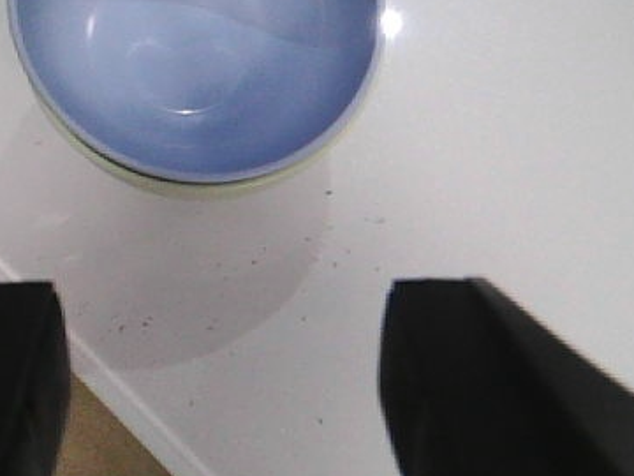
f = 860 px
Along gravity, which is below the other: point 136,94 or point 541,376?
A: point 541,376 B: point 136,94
B: point 136,94
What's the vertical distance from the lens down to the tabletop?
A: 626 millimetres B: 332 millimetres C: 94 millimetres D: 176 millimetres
B: 332 millimetres
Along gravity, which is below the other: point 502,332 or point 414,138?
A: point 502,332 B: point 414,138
B: point 414,138
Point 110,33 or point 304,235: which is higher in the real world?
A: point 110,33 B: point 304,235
A: point 110,33
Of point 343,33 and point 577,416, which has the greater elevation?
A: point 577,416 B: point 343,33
A: point 577,416
